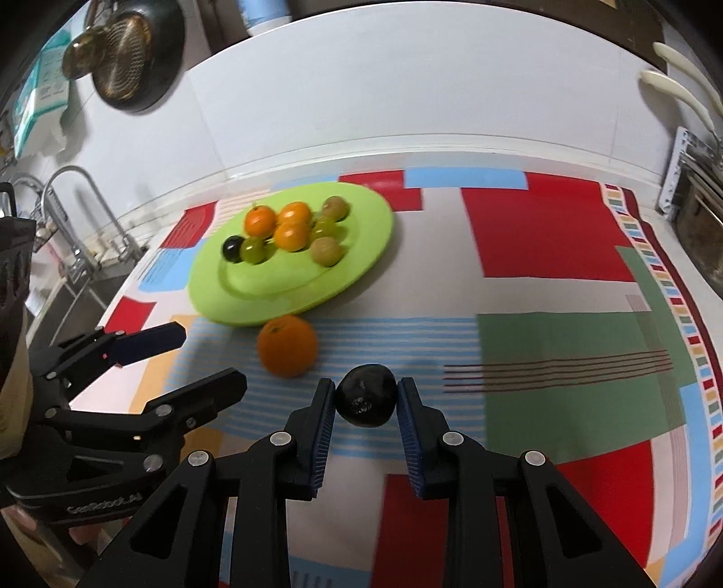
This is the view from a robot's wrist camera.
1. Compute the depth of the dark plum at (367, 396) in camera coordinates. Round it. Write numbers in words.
Four inches.
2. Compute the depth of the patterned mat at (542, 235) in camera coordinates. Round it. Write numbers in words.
Nine inches.
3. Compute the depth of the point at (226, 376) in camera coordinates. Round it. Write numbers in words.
Four inches.
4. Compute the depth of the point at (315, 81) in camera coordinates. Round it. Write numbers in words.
Ten inches.
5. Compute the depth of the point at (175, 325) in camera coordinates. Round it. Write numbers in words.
Six inches.
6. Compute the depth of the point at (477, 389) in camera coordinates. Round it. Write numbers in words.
Six inches.
